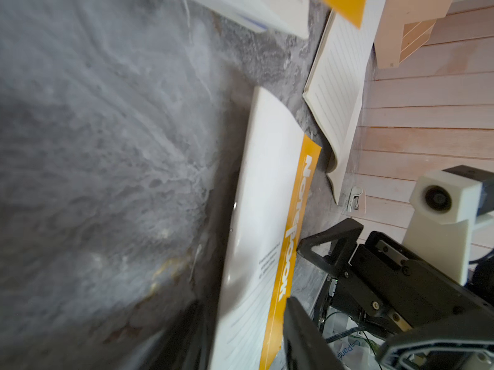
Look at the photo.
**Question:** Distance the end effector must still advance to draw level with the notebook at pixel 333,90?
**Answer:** Approximately 5.8 inches

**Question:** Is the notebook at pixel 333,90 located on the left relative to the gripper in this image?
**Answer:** No

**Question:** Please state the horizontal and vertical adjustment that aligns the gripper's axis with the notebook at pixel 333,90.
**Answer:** Right: 3.2 inches, up: 3.1 inches

